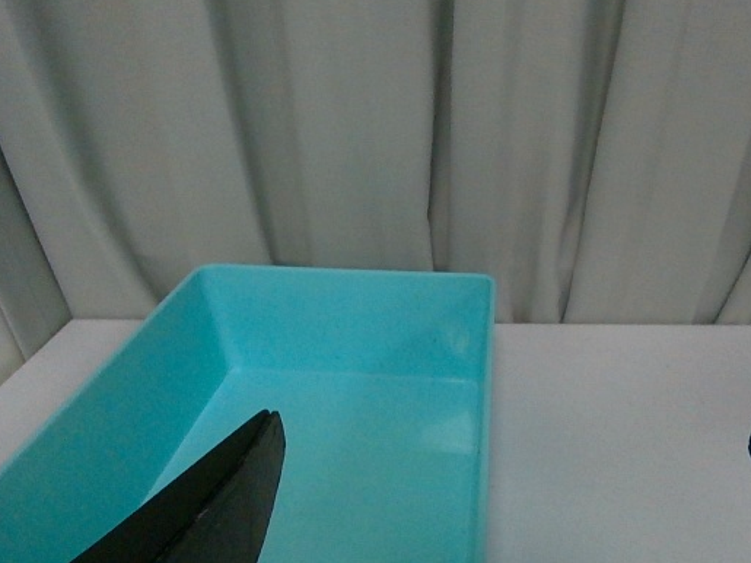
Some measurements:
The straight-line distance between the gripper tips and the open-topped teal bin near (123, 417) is 35.5 cm.
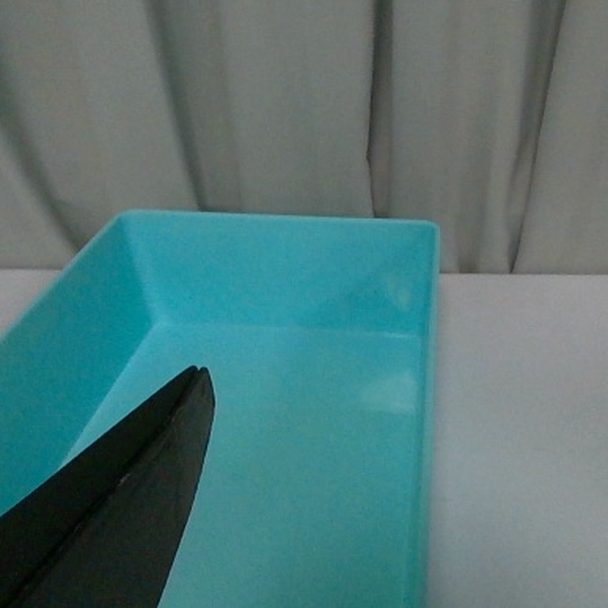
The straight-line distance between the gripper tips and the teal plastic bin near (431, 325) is 26.3 cm.
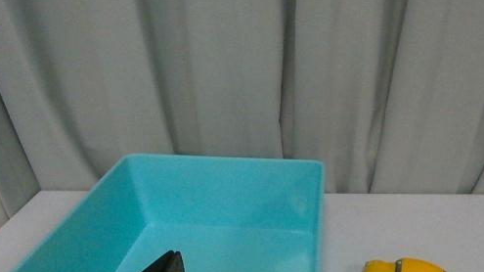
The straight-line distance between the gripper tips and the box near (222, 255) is 38.1 cm.
